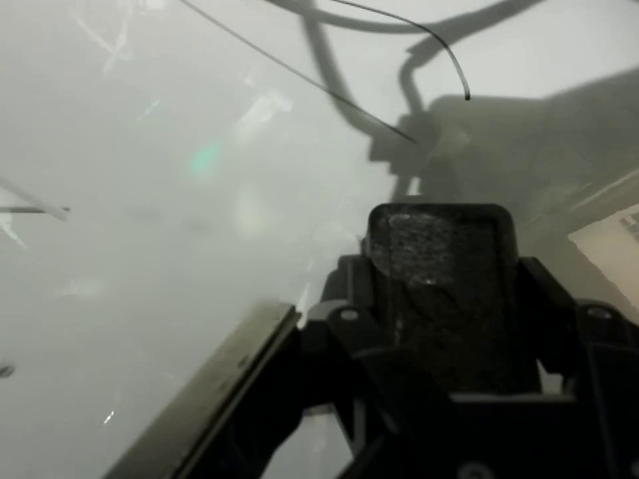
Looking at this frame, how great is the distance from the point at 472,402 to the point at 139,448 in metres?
0.061

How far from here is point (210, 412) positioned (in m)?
0.091

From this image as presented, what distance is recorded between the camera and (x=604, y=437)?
0.073 meters

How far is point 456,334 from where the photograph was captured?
0.472 feet

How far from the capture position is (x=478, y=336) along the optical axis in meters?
0.143

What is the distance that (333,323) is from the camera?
0.121 metres

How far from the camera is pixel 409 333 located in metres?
0.145

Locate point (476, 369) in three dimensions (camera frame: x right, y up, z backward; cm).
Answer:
(4.6, -3.8, -13.9)

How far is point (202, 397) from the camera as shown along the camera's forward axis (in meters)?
0.095

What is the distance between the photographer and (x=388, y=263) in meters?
0.155

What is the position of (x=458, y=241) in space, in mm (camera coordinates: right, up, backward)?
(45, -1, -157)

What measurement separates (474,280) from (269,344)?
7.3 cm

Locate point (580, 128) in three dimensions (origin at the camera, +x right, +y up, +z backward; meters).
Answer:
(0.246, 0.104, -0.441)

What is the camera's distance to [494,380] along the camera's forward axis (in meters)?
0.137

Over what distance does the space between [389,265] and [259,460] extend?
73 mm

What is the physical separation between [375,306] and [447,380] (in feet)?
0.098
